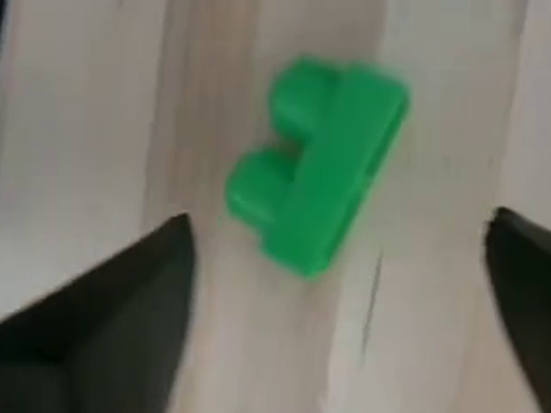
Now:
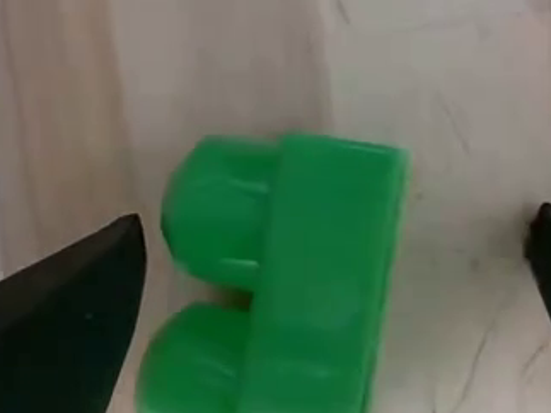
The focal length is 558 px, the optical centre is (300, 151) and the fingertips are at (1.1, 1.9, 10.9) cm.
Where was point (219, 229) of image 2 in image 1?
[302, 101]
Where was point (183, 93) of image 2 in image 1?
[294, 24]
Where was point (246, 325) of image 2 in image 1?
[300, 161]
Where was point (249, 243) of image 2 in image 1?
[313, 115]
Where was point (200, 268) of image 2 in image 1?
[284, 122]
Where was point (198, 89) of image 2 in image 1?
[303, 25]
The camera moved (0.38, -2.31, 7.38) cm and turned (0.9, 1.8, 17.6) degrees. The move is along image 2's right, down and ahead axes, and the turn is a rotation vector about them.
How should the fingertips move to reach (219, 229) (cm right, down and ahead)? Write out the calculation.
In image 1: (302, 101)
Lens distortion: small
Without the rotation = (302, 101) rotated by (-0.9, -1.8, -17.6) degrees = (271, 114)
Parallax in y = 114 - 229 = -115 px
Pixels from centre = 114 - 151 = -37 px
Depth = (focal length × move down - pixels from centre × move ahead) / parallax = (558 × (-2.31) - (-37) × 7.38) / (-115) = (-1288.98 - (-273.06)) / (-115) = -1015.92 / (-115) = 8.8 cm
Right of the camera = (x - centre x) × depth / focal length = (219 - 300) × 8.8 / 558 = -1.3 cm
Down from the camera = (y - centre y) × depth / focal length = (229 - 151) × 8.8 / 558 = 1.2 cm
From the fingertips = (right, down, depth) - fingertips = (-1.3, 1.2, 8.8) - (1.1, 1.9, 10.9) = (-2.4, -0.7, -2.1) cm
Would the fingertips close on that exact spot? maybe
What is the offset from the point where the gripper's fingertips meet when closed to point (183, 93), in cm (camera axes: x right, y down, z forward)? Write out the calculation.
In image 1: (294, 24)
Lens distortion: small
Without the rotation = (294, 24) rotated by (-0.9, -1.8, -17.6) degrees = (240, 43)
Parallax in x = 240 - 183 = 57 px
Pixels from centre = 240 - 300 = -60 px
Depth = (focal length × move right - pixels from centre × move ahead) / parallax = (558 × 0.38 - (-60) × 7.38) / 57 = (212.04 - (-442.8)) / 57 = 654.84 / 57 = 11.5 cm
Right of the camera = (x - centre x) × depth / focal length = (183 - 300) × 11.5 / 558 = -2.4 cm
Down from the camera = (y - centre y) × depth / focal length = (93 - 151) × 11.5 / 558 = -1.2 cm
From the fingertips = (right, down, depth) - fingertips = (-2.4, -1.2, 11.5) - (1.1, 1.9, 10.9) = (-3.5, -3.1, 0.6) cm
Would the fingertips close on that exact spot? no
